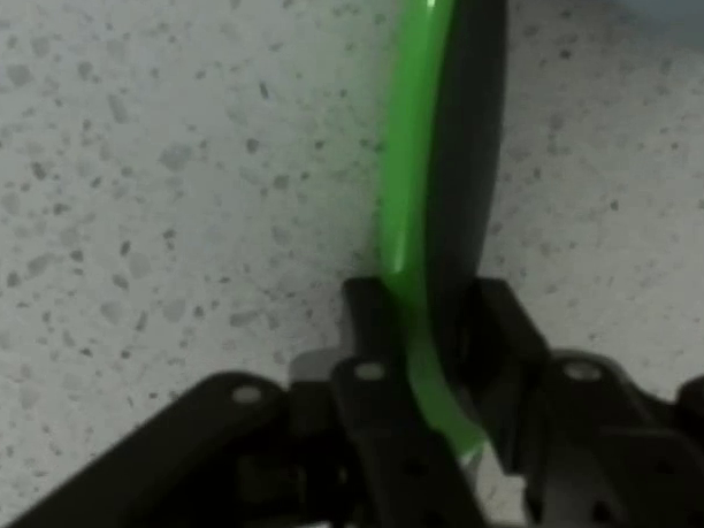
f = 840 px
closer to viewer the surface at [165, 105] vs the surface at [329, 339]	The surface at [165, 105].
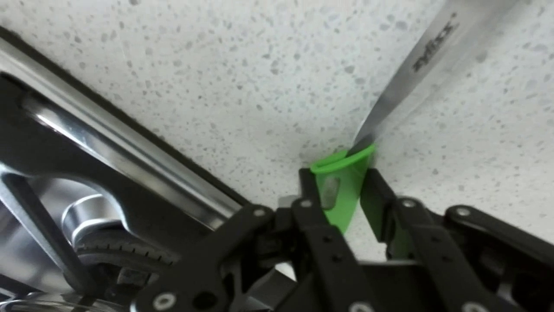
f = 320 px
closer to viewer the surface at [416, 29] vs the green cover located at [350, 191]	The surface at [416, 29].
